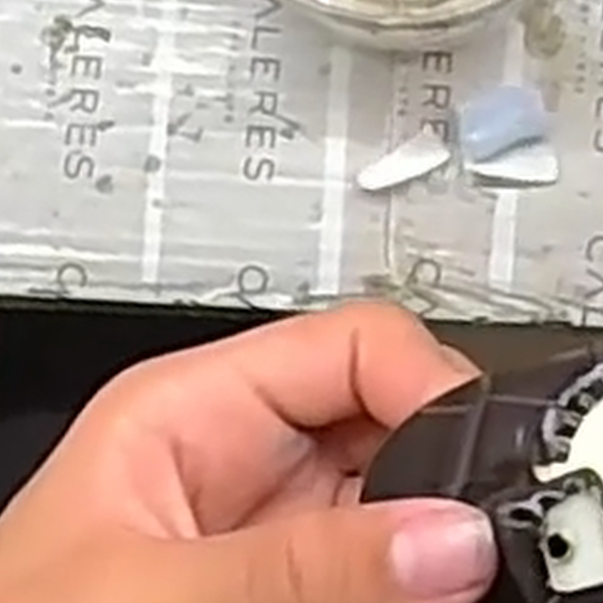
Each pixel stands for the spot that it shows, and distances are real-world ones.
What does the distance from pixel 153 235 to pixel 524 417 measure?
227 mm

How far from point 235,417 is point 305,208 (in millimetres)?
187

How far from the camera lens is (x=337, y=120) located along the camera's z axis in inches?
16.97

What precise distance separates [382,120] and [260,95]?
1.52 inches

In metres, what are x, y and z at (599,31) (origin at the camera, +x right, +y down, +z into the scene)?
(0.092, -0.084, 0.425)

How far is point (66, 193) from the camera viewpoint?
43.8 centimetres

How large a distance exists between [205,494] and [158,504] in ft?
0.037

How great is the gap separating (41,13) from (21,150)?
4.3 cm

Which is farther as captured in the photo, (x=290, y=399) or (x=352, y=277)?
(x=352, y=277)

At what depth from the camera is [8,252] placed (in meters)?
0.440

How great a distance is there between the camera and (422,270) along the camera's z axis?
427 millimetres

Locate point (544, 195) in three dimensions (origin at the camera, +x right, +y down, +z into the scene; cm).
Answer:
(7.4, -3.2, 42.3)

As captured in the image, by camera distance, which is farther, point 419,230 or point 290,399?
point 419,230

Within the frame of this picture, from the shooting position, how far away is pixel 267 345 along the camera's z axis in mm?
252

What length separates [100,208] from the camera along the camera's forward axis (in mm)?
437

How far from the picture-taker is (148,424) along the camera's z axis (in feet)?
0.820

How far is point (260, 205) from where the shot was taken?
1.417ft

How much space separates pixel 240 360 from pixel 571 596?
0.085 metres

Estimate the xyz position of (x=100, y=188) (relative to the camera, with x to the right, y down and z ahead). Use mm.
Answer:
(-61, -35, 437)

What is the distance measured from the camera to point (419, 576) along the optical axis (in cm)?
21.1

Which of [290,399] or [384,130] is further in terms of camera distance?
[384,130]
